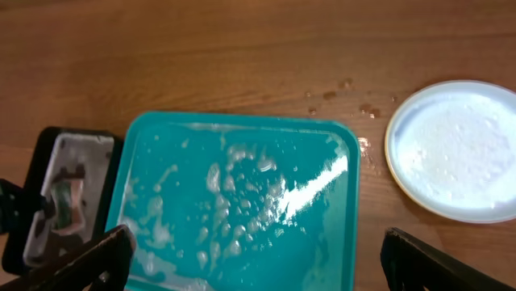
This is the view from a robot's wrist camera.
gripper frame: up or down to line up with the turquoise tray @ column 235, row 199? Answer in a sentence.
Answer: For pointing at the turquoise tray @ column 235, row 199, the required vertical shift in the gripper's frame is down.
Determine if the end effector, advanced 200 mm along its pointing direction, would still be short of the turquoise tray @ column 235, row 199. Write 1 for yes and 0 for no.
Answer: 1
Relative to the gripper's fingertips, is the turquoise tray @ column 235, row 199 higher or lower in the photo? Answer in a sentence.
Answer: The turquoise tray @ column 235, row 199 is higher in the photo.
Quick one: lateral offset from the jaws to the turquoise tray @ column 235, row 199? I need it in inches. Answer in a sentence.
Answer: The TCP must translate sideways to align with the turquoise tray @ column 235, row 199, by 1.3 in left.
